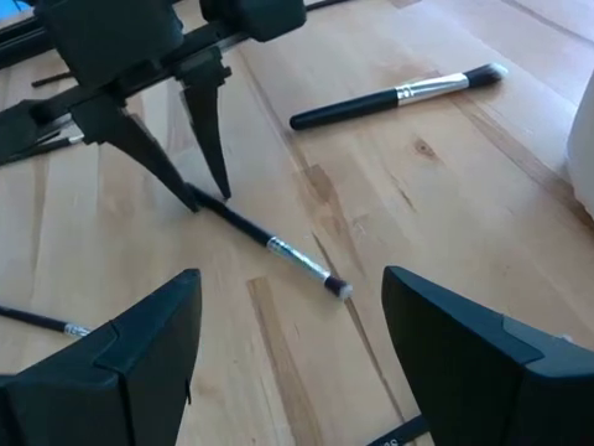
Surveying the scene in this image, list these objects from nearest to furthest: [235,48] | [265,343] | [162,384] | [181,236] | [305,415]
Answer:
[162,384], [305,415], [265,343], [181,236], [235,48]

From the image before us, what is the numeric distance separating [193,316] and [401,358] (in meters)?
0.050

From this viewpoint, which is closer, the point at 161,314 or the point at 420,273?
the point at 161,314

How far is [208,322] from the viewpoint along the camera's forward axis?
0.680 feet

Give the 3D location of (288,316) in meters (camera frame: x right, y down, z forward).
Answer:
(-0.004, 0.047, 0.203)

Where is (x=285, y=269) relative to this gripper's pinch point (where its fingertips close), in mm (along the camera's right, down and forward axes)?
(-8, 8, 109)

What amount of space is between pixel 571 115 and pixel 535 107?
0.019 m

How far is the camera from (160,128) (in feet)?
1.044

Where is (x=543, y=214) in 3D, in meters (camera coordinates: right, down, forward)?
(0.124, -0.004, 0.214)

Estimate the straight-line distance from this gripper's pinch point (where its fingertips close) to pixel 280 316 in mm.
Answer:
99

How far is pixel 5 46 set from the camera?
0.449 meters

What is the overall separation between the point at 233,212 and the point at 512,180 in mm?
159

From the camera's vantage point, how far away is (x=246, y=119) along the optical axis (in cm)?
30.4

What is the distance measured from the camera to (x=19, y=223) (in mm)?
279

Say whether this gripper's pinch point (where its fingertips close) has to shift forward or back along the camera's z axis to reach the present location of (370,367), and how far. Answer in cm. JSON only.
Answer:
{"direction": "forward", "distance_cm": 7.3}

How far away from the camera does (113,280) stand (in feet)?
0.767

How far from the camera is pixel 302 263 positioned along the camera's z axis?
21.5 cm

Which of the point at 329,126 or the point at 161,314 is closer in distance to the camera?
the point at 161,314

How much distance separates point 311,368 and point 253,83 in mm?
237

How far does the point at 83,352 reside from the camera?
0.061 meters

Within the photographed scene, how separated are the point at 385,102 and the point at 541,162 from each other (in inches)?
3.91

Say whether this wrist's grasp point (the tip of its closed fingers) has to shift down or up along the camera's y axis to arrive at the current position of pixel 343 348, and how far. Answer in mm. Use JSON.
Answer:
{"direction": "down", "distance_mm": 41}

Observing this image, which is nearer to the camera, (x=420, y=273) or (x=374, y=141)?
(x=420, y=273)

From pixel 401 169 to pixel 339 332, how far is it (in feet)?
0.357

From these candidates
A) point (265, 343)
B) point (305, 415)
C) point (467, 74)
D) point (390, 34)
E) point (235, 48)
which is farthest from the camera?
point (235, 48)

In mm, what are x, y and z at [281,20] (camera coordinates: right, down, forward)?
(-8, -105, 208)

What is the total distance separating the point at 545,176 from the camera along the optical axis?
22.7 cm
